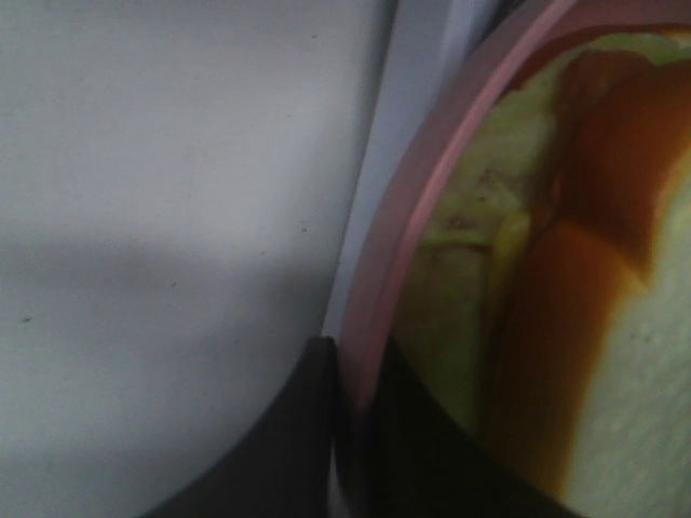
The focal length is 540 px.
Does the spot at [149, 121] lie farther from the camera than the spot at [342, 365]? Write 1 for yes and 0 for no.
1

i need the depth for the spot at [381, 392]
9 cm from the camera.

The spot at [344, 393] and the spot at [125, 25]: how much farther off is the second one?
That's about 5 cm.

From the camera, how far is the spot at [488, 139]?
I'd estimate 12 cm.

